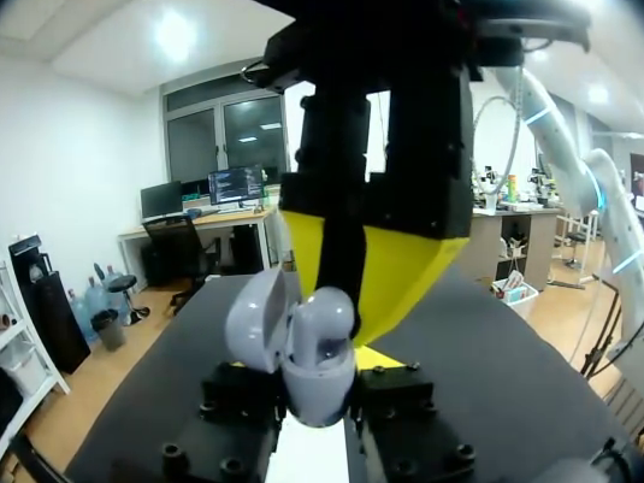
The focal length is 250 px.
[request] Which has the larger depth value, the point at (297, 210) or the point at (242, 227)?
[reply] The point at (242, 227)
[request] The point at (179, 307) nearer to the lens than the point at (158, 237)?
[reply] No
[request] Work out how far the earbud case @ (318, 369) is from the point at (361, 163). Round it. Write numbers in words.
[reply] Seven centimetres
[request] Need depth of the earbud case @ (318, 369) from the camera. Round it. Write numbers in words.
[reply] Six centimetres
